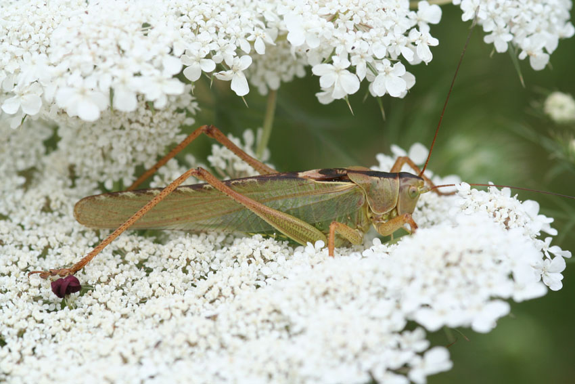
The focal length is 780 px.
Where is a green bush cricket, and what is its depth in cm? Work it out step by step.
Position in the image: (265, 202)
Edge pixels: (28, 273), (434, 188)
Size in the image = sqrt((434 - 28)**2 + (273 - 188)**2) = 415 px
Physical size ~ 4.7 cm
Distance = focal length * physical size / size in the image = 780 * 4.7 / 415 = 8.8 cm
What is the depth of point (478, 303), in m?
0.067
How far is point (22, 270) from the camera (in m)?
0.083
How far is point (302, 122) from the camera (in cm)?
10.7
